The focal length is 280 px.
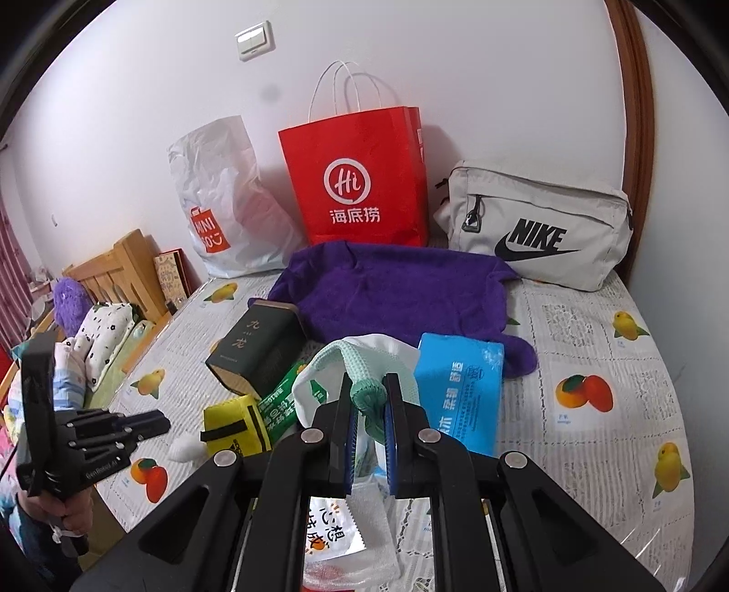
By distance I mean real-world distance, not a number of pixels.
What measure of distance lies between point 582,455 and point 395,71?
655mm

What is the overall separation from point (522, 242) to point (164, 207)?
984 mm

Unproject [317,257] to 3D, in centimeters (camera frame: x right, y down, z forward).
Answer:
(-9.8, -9.6, 50.9)

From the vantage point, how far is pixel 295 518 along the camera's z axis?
0.145ft

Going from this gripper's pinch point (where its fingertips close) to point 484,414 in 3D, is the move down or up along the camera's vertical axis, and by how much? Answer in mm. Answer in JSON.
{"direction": "down", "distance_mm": 48}

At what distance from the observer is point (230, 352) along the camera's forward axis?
299 millimetres

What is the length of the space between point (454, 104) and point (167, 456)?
73.4 cm

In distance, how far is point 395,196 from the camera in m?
0.43

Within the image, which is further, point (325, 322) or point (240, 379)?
point (325, 322)

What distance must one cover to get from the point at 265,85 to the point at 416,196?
0.43 m

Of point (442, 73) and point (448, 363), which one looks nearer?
point (448, 363)

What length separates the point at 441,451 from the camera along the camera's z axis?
66mm

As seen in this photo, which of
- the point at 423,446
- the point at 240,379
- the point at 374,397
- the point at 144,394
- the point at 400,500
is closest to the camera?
the point at 423,446

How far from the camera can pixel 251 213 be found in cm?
46.1

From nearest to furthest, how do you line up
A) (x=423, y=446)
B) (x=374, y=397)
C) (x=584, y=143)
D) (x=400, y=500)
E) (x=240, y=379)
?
(x=423, y=446) < (x=374, y=397) < (x=400, y=500) < (x=240, y=379) < (x=584, y=143)

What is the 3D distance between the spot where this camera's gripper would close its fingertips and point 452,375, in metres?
0.13

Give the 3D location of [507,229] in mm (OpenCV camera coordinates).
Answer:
(213, -126, 388)

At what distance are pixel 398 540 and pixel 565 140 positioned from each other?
2.251 feet

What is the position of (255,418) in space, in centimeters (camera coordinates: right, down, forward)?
(-10.6, 10.0, 23.0)

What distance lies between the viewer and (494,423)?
0.648ft

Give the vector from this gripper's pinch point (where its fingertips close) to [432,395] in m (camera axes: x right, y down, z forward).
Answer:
(0.052, 0.036, 0.099)

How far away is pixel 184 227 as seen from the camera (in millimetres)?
726

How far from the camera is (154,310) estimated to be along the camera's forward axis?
0.85 metres

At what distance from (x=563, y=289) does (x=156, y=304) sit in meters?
1.21

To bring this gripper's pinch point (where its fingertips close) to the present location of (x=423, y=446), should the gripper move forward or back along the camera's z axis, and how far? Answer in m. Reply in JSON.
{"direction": "back", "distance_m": 0.060}

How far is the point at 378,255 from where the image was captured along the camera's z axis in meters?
0.50

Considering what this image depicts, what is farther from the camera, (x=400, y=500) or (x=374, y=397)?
(x=400, y=500)
